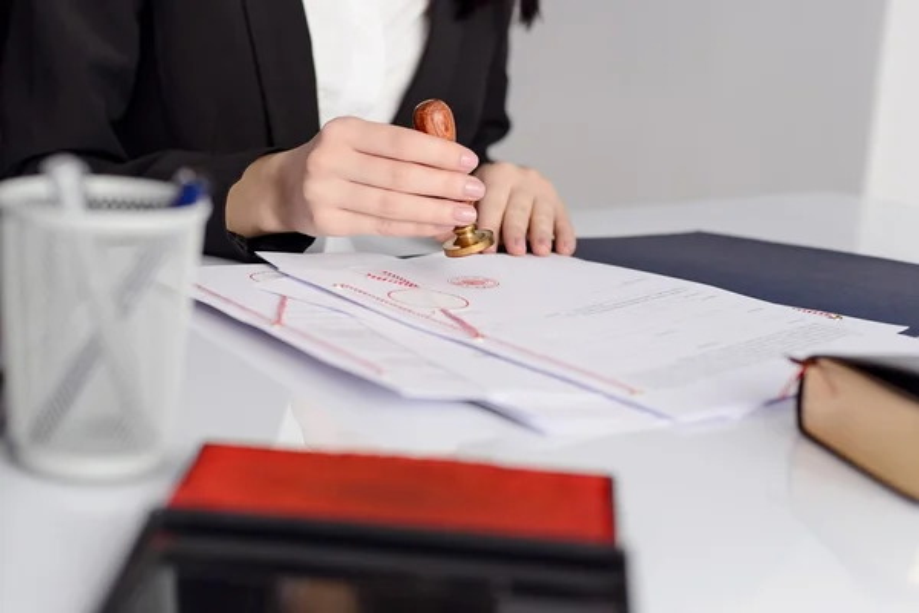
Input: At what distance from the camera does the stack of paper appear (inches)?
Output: About 40.8 inches.
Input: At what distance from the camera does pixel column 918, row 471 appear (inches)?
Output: About 33.7 inches.
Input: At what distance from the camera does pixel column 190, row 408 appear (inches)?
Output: About 36.2 inches.
